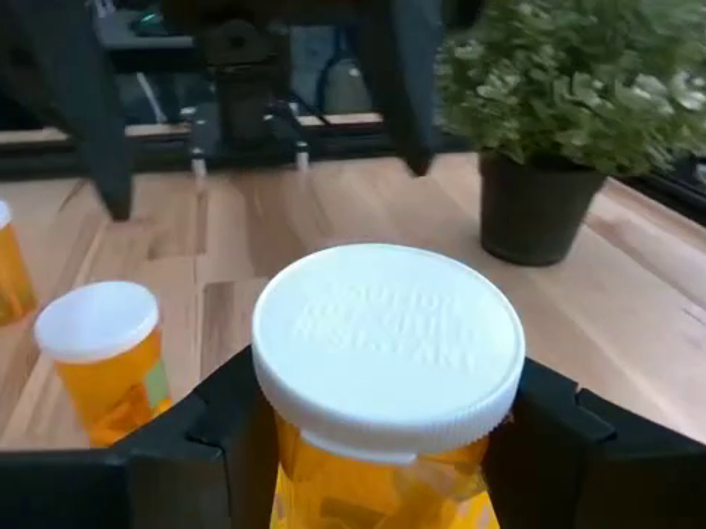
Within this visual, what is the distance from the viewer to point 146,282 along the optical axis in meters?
0.319

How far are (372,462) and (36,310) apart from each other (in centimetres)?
30.1

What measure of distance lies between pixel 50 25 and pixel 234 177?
15.32 inches

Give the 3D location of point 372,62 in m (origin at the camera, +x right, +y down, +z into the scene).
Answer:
(0.006, -0.059, 0.139)

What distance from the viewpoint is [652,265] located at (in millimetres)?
357

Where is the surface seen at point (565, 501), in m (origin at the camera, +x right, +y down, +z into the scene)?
(0.028, 0.032, 0.065)

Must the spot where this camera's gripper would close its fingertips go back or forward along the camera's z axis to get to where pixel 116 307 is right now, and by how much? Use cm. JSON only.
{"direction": "forward", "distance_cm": 8.0}

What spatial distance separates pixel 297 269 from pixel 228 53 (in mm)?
409

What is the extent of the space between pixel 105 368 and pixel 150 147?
376 mm

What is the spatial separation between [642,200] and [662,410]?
0.924ft

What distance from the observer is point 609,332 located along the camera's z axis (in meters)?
0.289

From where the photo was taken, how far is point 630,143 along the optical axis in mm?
251

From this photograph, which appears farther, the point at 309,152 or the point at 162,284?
the point at 309,152

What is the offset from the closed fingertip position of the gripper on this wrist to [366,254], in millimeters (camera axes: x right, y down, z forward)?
(-3, -21, -16)

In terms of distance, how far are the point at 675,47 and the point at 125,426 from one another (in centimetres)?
31.0

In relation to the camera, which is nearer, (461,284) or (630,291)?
(461,284)

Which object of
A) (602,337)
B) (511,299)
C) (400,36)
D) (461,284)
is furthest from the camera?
(511,299)

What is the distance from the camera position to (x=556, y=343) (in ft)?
0.917

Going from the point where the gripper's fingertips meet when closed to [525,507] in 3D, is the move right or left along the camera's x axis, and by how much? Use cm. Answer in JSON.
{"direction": "right", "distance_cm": 2.1}

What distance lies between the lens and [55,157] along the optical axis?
0.475 metres

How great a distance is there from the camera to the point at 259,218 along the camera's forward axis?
40.6 centimetres

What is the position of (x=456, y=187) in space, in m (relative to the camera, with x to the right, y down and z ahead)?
(0.101, -0.075, 0.472)

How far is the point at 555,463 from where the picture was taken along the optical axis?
6.7 centimetres

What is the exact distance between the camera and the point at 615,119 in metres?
0.241

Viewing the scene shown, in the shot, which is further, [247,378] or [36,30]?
[36,30]

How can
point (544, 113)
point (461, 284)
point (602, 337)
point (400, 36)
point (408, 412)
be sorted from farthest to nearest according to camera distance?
point (602, 337) → point (544, 113) → point (400, 36) → point (461, 284) → point (408, 412)

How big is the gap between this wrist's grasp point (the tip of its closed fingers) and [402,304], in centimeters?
3.1
